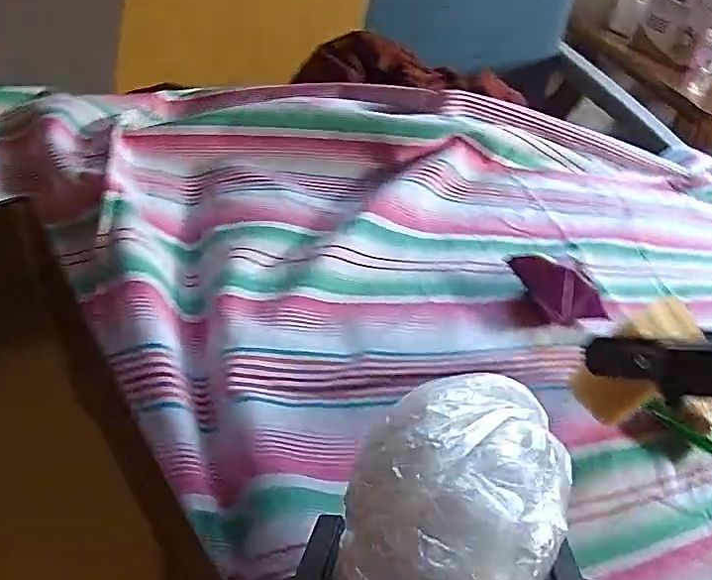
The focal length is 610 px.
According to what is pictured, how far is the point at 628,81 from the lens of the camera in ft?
3.672

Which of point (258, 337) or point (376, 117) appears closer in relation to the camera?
point (258, 337)

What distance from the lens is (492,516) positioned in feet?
0.297

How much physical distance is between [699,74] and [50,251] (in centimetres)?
146.0

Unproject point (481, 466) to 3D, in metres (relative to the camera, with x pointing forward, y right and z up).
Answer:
(0.097, 0.021, -0.029)

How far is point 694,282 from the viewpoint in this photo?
18.16 inches

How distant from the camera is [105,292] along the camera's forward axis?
28.3 centimetres

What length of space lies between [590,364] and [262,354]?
152mm

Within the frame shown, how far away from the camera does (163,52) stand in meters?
0.868

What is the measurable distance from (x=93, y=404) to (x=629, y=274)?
0.383m

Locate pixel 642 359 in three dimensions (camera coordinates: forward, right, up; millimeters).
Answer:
(237, 120, -27)

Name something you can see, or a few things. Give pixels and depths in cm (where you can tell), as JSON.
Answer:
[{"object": "striped cloth", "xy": [302, 274], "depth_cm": 32.8}, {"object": "sponge", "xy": [663, 328]}]

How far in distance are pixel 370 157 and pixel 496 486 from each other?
0.383 meters

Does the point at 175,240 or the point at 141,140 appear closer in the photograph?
the point at 175,240

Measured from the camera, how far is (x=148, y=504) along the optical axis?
21.5cm

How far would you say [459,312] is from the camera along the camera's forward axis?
0.348m

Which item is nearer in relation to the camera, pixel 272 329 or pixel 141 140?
pixel 272 329

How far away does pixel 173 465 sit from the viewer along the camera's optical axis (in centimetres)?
22.5
